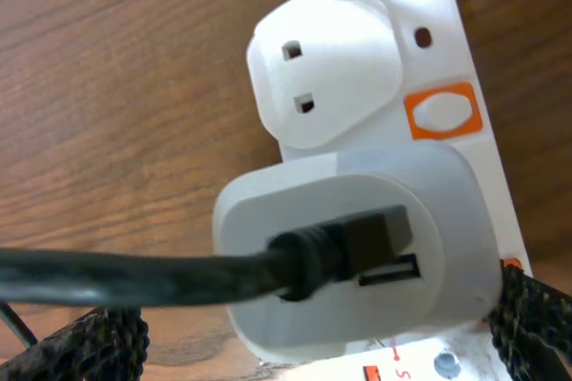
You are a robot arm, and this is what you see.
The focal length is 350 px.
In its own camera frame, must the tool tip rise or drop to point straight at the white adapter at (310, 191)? up
